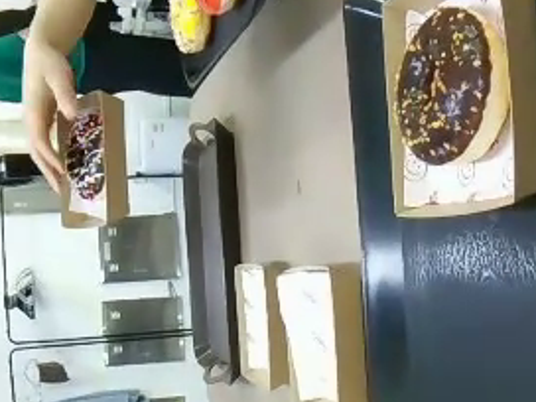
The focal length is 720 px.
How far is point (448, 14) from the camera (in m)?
0.382
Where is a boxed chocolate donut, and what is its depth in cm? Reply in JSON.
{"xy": [469, 138], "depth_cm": 36.8}
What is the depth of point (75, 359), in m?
4.185
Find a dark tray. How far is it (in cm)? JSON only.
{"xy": [211, 198], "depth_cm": 104.0}
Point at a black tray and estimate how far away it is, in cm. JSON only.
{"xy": [517, 314], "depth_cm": 38.8}
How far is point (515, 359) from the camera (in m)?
0.390
